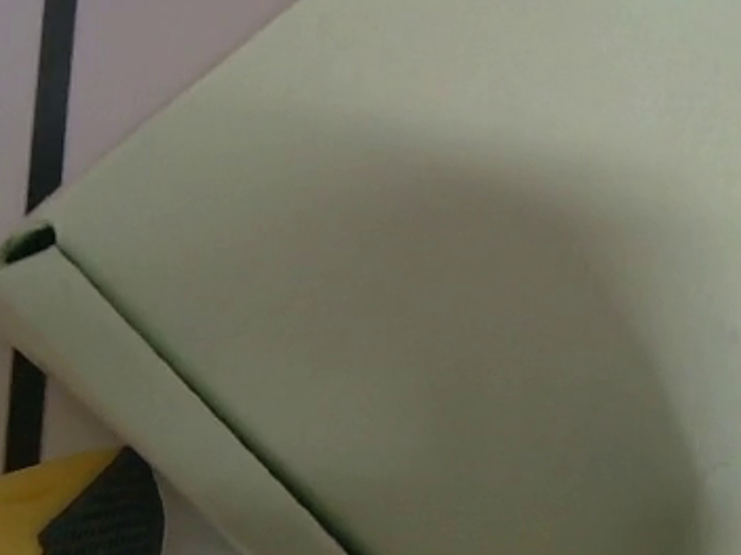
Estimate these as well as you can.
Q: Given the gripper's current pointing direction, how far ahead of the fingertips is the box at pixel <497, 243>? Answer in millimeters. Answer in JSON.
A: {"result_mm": 7}
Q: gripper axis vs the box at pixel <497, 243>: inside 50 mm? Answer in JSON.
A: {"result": true}
